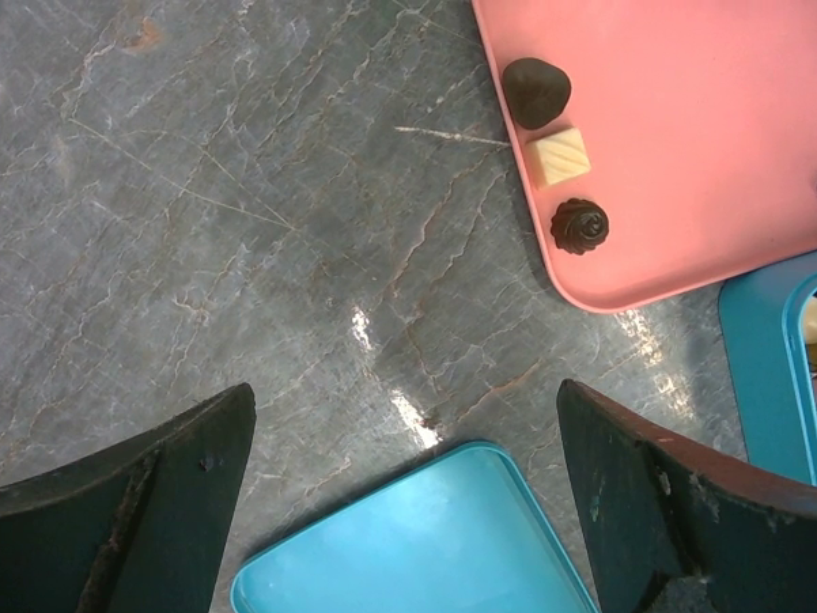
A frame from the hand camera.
Is the horizontal gap from the cream cube at column 556, row 156 to the left edge bigger than half the image width? Format: JSON -> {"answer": "yes"}
Scanning upward from the bottom edge of the image, which of the cream cube at column 556, row 156 or the blue lid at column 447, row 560 do you hit last? Format: JSON -> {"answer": "the cream cube"}
Cropping away the half of the image without the cream cube at column 556, row 156, which half would be kept, right or left? Format: JSON -> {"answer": "right"}
Which image half, right or left, should the arm drop a lid in so it shares a side with the part of the smooth pink tray at column 704, row 105? Format: JSON -> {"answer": "right"}
